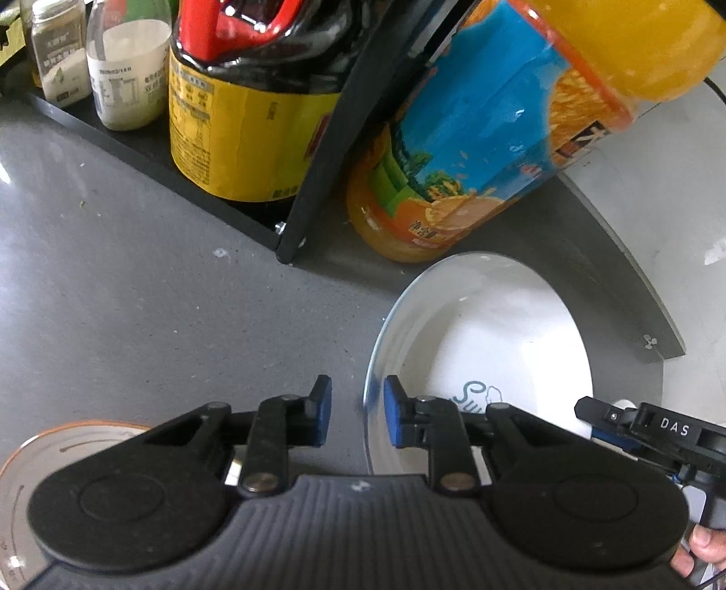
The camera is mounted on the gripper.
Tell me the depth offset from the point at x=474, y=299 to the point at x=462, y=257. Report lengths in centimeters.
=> About -2.9 cm
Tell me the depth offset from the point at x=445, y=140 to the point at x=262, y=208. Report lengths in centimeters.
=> About 4.4 cm
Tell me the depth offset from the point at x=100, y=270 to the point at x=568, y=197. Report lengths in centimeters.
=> About 13.9 cm
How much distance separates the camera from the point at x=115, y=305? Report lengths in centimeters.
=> About 15.1 cm
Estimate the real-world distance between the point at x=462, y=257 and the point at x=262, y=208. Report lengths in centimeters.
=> About 11.8 cm
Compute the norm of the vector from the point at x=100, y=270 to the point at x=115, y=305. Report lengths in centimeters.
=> About 2.5 cm
